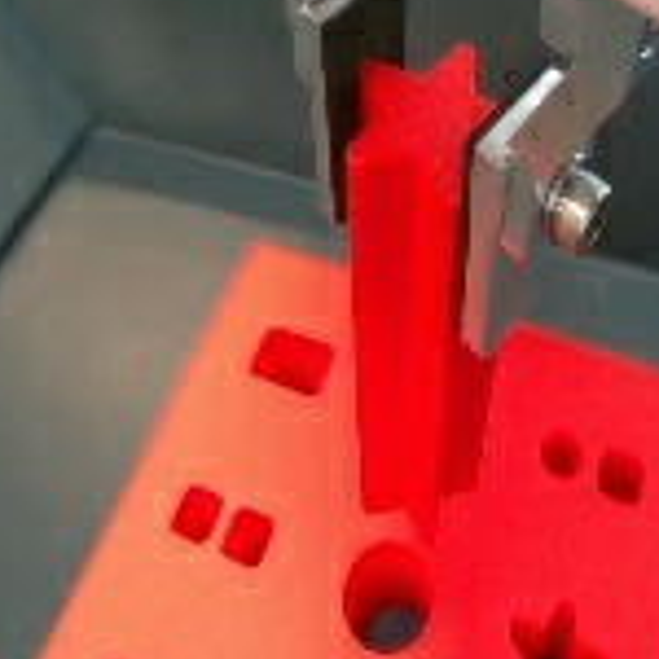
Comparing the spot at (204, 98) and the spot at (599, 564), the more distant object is the spot at (204, 98).
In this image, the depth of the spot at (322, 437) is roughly 30 centimetres.
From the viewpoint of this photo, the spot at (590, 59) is 10 centimetres away.
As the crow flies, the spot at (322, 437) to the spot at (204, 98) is 23 centimetres.
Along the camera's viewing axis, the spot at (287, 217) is 45 centimetres out.
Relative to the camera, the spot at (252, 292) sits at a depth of 35 centimetres.
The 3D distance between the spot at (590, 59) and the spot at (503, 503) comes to 20 centimetres.
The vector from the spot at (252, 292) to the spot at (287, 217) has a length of 10 centimetres.
